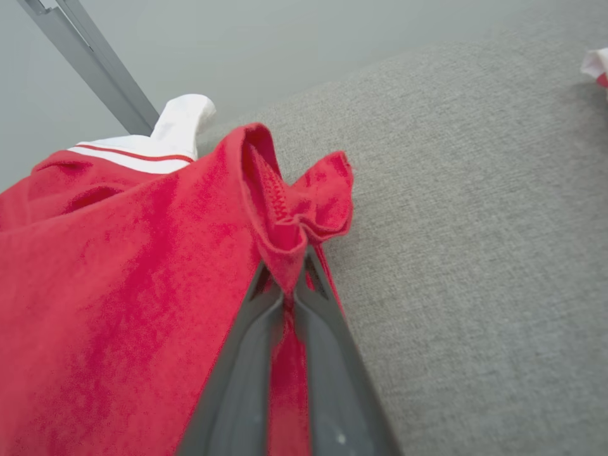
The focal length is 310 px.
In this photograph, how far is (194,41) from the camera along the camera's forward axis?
45.7cm

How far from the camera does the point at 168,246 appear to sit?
12.7 cm

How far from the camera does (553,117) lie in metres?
0.16

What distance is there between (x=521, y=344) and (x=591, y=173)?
0.08 meters

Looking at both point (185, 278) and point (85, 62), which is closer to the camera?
point (185, 278)

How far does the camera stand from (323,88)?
251mm

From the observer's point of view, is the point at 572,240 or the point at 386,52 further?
the point at 386,52

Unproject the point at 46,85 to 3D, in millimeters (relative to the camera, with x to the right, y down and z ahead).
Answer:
(-418, -232, 461)

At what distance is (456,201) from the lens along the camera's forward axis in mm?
144

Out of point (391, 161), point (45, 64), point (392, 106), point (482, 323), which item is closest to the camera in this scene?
point (482, 323)

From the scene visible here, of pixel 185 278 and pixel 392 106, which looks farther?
pixel 392 106

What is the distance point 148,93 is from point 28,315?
0.49 m

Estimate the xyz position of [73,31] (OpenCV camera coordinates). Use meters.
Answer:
(-0.337, -0.289, 0.416)

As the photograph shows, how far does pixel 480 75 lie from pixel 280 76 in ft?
1.27

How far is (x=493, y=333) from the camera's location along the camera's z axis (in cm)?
10.9

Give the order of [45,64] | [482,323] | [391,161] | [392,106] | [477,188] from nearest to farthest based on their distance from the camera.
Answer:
1. [482,323]
2. [477,188]
3. [391,161]
4. [392,106]
5. [45,64]

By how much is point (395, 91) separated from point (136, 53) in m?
0.44

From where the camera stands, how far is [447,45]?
0.24m

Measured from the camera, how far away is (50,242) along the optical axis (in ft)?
0.42

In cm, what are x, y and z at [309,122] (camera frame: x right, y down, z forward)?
(0.4, -7.4, 21.9)

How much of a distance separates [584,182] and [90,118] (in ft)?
2.12

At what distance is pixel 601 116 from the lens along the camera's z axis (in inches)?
6.02

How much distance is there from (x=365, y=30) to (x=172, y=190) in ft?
1.58
